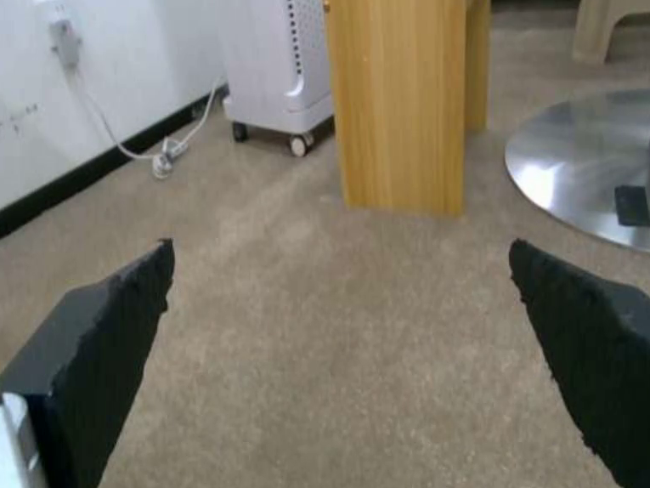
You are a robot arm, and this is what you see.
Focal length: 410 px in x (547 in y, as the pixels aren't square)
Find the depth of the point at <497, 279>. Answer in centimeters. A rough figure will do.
64
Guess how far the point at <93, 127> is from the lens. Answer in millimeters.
1222
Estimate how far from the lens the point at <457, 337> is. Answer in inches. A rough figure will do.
22
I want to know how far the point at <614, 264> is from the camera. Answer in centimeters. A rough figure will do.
61
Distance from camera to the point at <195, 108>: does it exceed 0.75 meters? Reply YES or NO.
YES
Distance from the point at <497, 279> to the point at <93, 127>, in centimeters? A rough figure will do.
116
